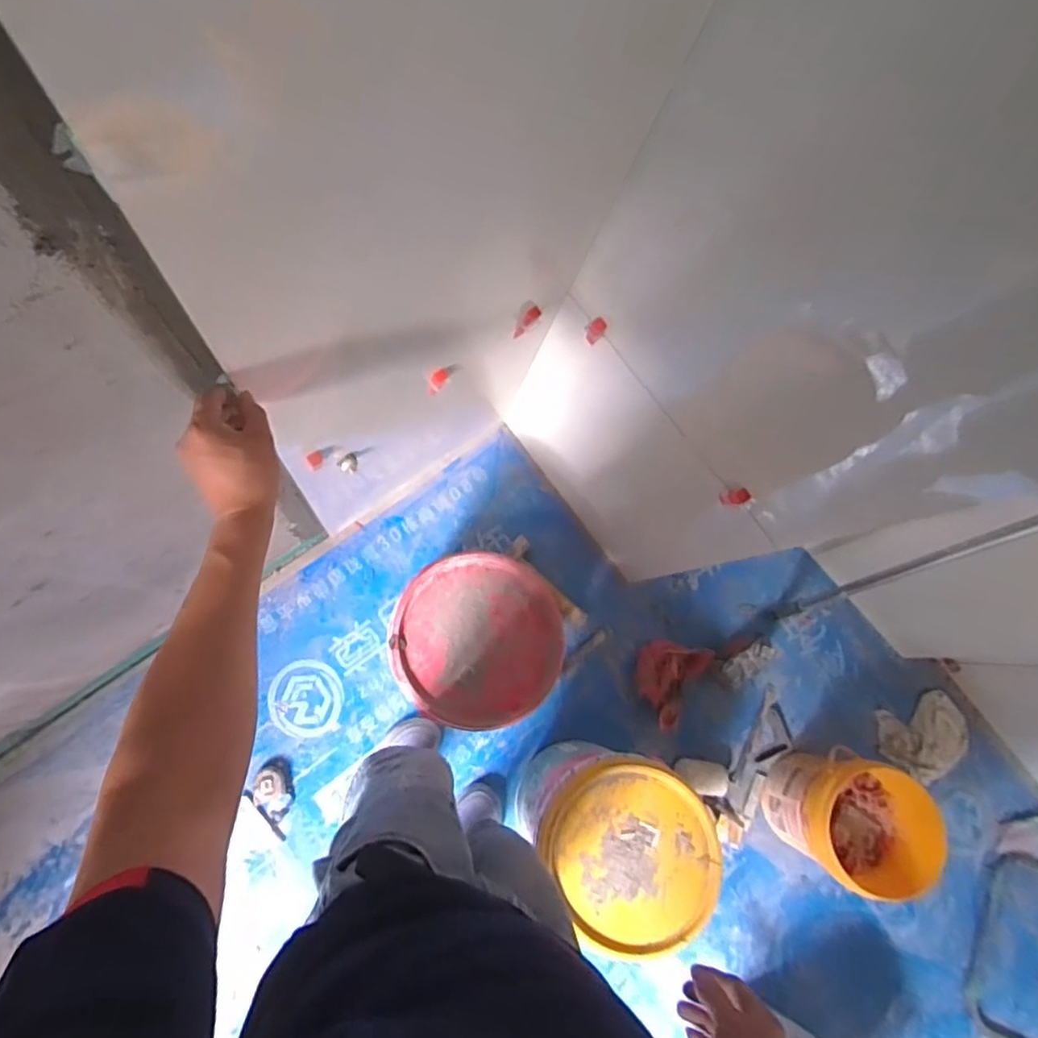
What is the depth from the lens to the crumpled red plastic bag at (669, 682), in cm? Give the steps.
Edges: (711, 650), (661, 729)
Real span across the view ≈ 21.0 cm
Apparent span = √((711 - 661)² + (729 - 650)²) = 93 px
Focal length ≈ 620 px
Depth = focal length × real span / apparent span = 620 × 21.0 / 93 = 140.0 cm
